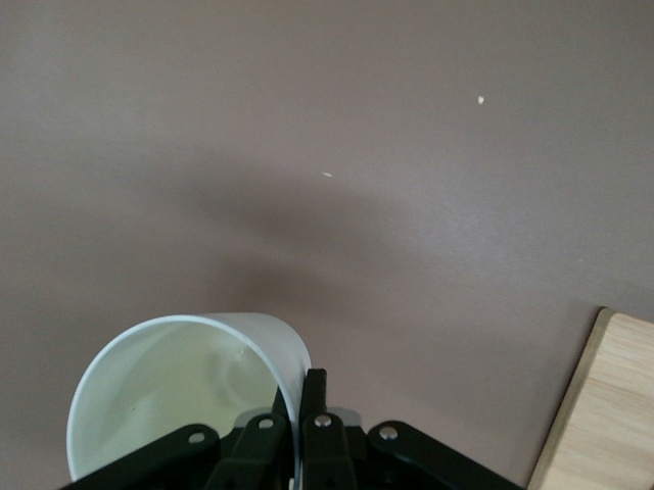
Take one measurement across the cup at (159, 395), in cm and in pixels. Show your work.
Physical span ≈ 7.5 cm
Endpoints: (74, 395), (301, 397)
Apparent span = √((301 - 74)² + (397 - 395)²) = 227 px
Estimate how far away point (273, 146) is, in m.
0.307
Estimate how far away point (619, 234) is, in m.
0.286
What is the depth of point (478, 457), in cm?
30.8
